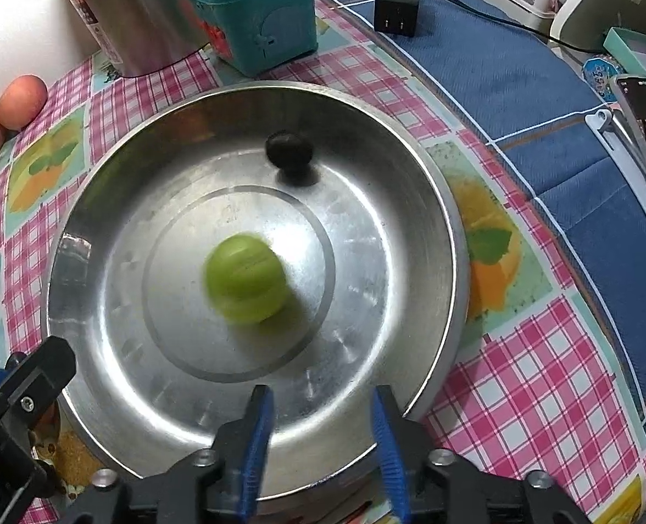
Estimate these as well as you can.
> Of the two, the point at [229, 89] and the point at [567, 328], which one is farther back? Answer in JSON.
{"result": "point at [229, 89]"}
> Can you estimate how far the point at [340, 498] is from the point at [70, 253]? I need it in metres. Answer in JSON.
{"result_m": 0.209}
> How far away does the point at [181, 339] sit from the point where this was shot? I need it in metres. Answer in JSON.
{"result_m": 0.169}
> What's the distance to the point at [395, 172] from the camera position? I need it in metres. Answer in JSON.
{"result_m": 0.171}
